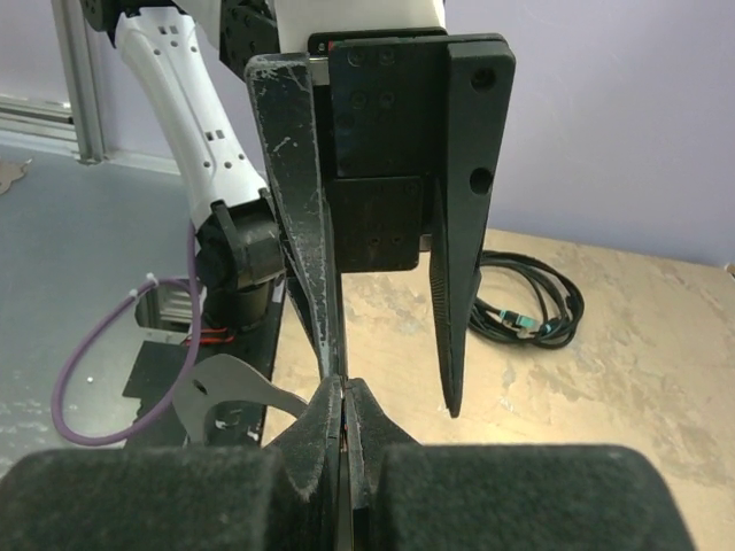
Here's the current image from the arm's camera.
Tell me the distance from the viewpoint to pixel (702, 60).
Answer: 64.8 cm
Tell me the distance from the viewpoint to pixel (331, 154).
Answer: 18.7 cm
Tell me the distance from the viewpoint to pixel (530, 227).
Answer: 81.1 cm
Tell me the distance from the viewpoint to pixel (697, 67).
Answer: 65.3 cm
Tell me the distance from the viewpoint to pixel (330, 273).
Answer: 17.4 cm
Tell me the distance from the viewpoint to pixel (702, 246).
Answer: 84.3 cm
